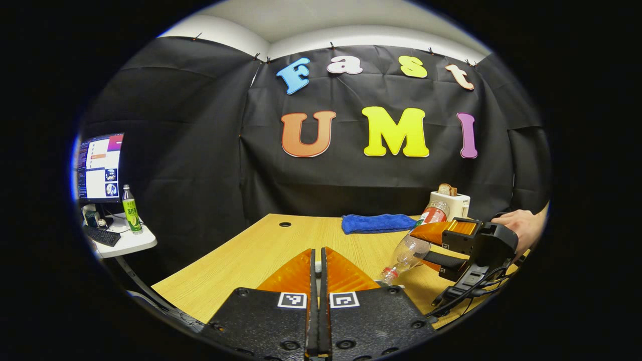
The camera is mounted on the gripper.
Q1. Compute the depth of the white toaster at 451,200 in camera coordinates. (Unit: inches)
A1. approx. 19.5in

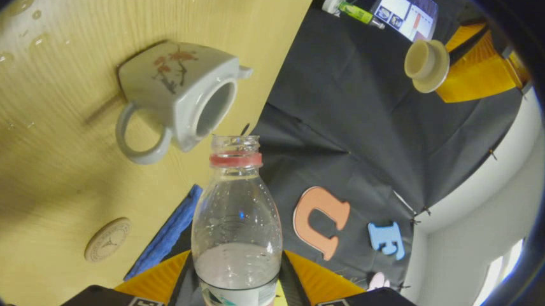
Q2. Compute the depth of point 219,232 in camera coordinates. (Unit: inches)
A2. approx. 3.8in

